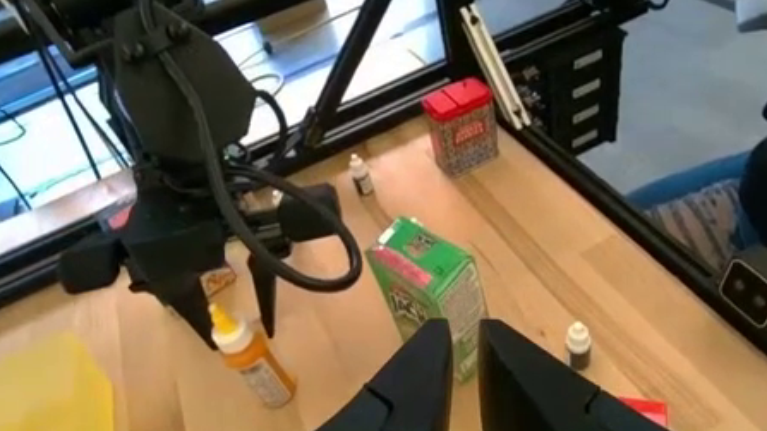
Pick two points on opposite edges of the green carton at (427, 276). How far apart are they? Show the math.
True size ≈ 13.5 cm
Endpoints: (400, 218), (473, 373)
Size in the image = sqrt((473 - 400)^2 + (373 - 218)^2) = 171 px
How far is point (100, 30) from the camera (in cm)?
30.6
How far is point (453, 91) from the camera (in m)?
0.582
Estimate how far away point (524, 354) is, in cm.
8.7
